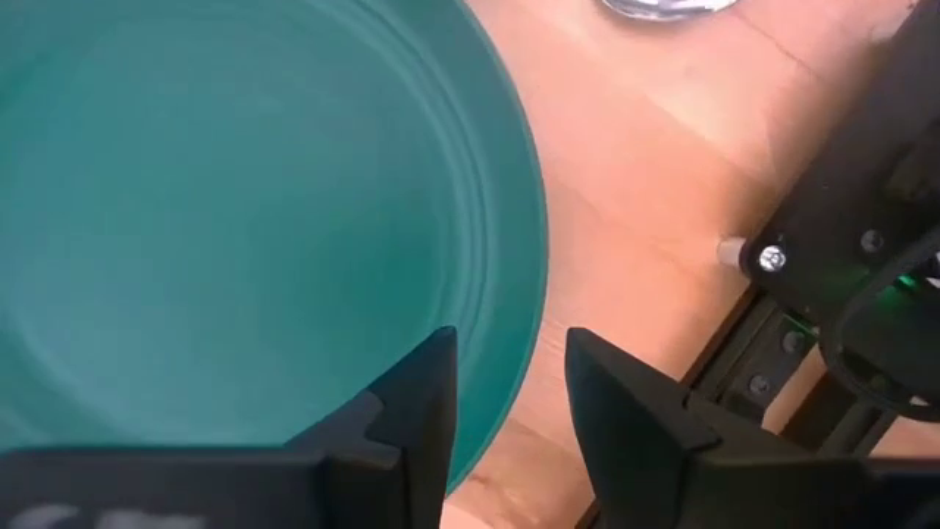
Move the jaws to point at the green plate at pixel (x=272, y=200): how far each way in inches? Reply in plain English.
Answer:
Shift 3.4 in left and 0.6 in up.
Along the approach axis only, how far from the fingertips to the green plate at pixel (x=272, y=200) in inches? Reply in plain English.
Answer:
Approximately 3.3 in.
